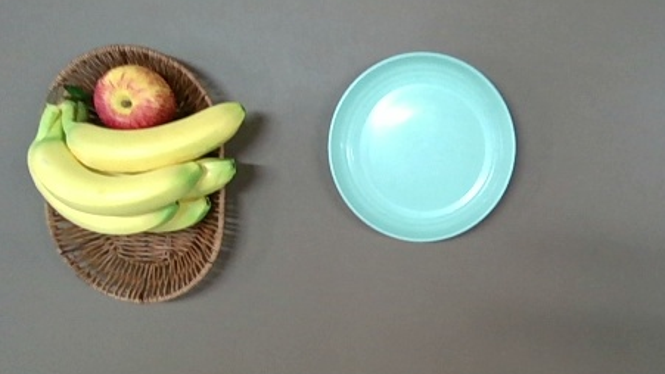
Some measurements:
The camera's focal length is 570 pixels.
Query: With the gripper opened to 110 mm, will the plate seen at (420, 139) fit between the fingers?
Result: No.
